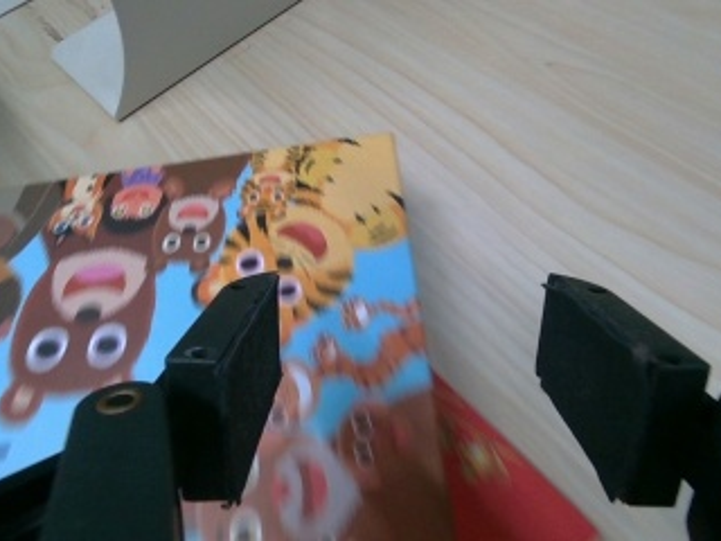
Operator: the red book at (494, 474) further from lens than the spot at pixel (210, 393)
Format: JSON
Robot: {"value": true}
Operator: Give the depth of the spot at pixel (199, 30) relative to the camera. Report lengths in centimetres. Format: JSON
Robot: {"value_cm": 24}
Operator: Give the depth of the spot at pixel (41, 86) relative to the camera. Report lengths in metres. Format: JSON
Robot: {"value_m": 0.26}
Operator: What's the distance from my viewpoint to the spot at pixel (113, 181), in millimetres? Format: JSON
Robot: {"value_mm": 169}
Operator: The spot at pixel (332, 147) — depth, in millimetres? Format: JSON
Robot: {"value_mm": 167}
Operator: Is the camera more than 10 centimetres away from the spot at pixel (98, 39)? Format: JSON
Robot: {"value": true}
